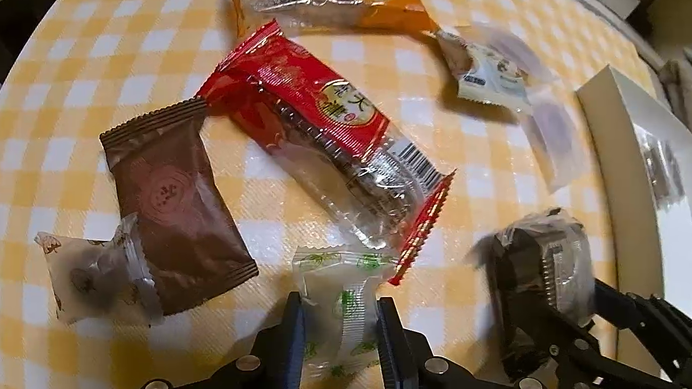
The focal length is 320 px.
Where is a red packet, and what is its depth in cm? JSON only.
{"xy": [320, 128], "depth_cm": 12.1}
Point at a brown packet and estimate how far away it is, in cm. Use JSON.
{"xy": [197, 256], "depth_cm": 11.7}
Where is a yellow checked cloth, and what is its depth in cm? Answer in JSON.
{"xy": [130, 42], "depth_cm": 13.8}
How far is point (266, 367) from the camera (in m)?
0.076
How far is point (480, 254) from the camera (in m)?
0.156
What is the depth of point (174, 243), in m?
0.115
